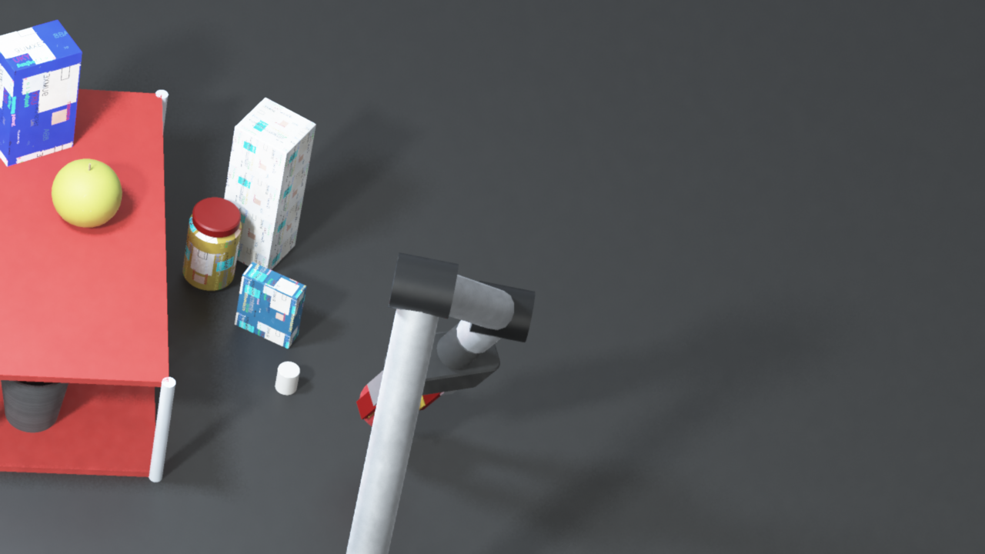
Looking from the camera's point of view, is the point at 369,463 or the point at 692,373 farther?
the point at 692,373

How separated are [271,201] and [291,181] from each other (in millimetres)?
35

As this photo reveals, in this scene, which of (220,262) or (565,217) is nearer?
(220,262)

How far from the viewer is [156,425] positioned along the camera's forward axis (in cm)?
347.7

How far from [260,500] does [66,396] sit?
272 mm

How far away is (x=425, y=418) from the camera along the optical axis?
3685 mm

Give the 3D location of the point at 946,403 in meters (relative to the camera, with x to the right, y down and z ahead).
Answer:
(0.586, 0.164, 3.858)

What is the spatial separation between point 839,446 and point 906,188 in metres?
0.513

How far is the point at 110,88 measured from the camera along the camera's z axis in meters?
4.003

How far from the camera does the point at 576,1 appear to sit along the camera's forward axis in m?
4.295

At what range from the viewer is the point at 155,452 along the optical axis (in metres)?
3.505

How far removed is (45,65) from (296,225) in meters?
0.440

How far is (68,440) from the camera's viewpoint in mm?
3553

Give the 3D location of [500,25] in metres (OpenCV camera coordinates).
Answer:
(0.011, -0.357, 4.230)

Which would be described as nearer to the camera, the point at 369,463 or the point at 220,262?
the point at 369,463

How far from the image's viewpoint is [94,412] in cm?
359.1

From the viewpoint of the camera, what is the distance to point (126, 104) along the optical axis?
3738 millimetres
